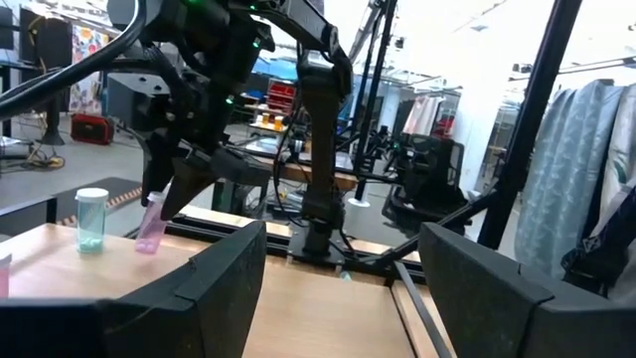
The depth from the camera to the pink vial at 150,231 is 35.0 centimeters.
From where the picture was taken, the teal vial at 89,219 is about 32.2 centimeters away.
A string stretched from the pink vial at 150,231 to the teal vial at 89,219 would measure 5.7 centimeters.
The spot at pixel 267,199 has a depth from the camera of 282.8 centimeters.
